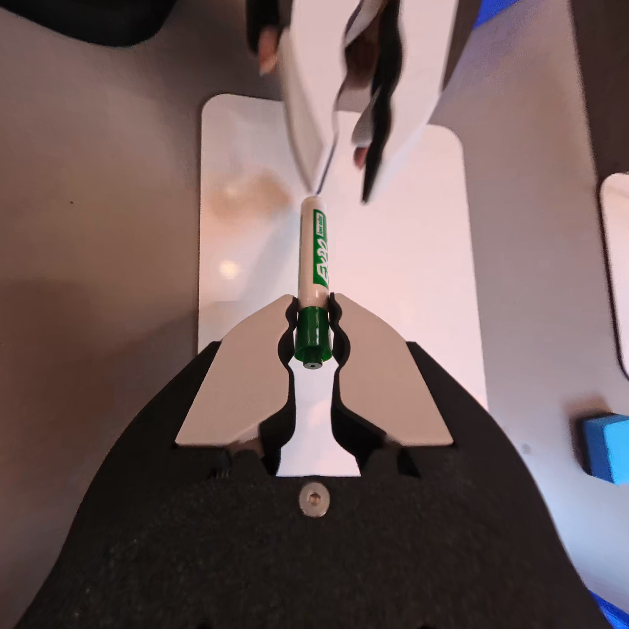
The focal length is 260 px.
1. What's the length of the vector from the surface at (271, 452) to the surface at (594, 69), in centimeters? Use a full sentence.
A string stretched from the surface at (271, 452) to the surface at (594, 69) would measure 52.0 centimeters.
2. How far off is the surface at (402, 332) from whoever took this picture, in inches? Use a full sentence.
Measured from the camera, the surface at (402, 332) is 8.5 inches away.
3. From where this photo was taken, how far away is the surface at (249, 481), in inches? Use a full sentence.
The surface at (249, 481) lies at roughly 2.0 inches from the camera.
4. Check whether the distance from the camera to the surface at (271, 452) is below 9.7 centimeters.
Yes
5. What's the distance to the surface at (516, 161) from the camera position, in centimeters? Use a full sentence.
From where the picture was taken, the surface at (516, 161) is about 26.5 centimeters away.
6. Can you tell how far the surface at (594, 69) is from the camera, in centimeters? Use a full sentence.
The distance between the lens and the surface at (594, 69) is 30.5 centimeters.
